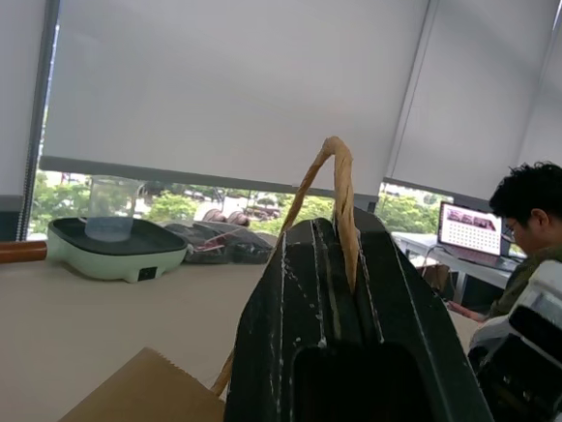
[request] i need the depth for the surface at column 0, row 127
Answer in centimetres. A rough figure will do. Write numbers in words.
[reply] sixty-six centimetres
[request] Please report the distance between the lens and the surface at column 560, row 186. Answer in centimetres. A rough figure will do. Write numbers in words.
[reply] ninety-five centimetres
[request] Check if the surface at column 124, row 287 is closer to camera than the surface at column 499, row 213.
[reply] yes
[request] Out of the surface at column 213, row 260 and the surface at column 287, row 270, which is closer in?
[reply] the surface at column 287, row 270
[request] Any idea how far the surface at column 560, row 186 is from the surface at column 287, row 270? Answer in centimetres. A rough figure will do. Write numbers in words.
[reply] one hundred fifteen centimetres
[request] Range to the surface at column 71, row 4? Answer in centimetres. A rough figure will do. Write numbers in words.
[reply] seventy-two centimetres
